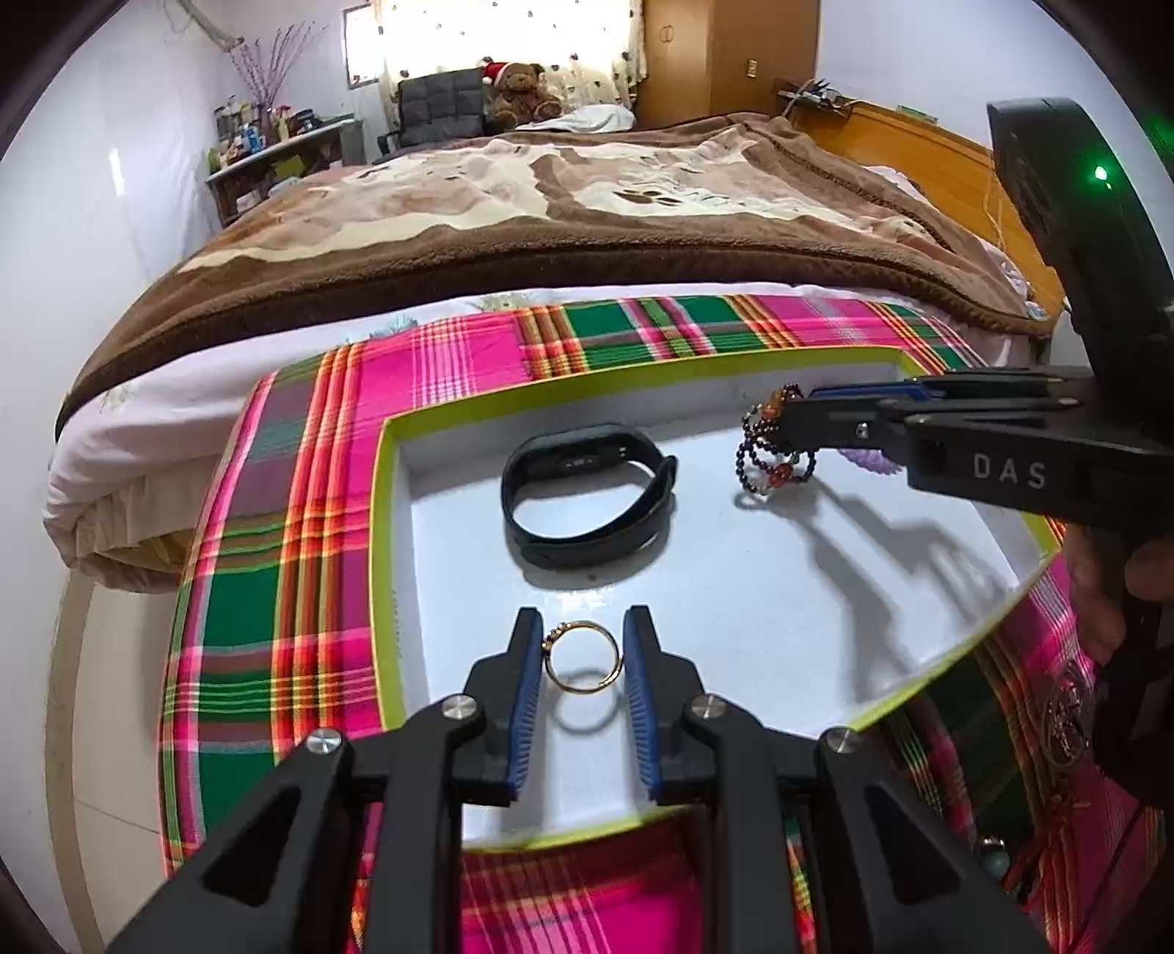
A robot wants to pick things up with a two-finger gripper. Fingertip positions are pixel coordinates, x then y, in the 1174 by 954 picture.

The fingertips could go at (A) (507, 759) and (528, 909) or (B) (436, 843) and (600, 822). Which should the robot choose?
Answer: A

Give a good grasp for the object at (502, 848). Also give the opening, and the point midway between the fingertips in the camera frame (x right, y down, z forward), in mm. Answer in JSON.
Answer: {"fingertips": [[558, 786], [580, 871]], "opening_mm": 27, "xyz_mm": [-3, 88, 99]}

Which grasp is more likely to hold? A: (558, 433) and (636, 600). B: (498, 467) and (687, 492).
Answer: B

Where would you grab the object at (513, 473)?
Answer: [[484, 515], [688, 479]]

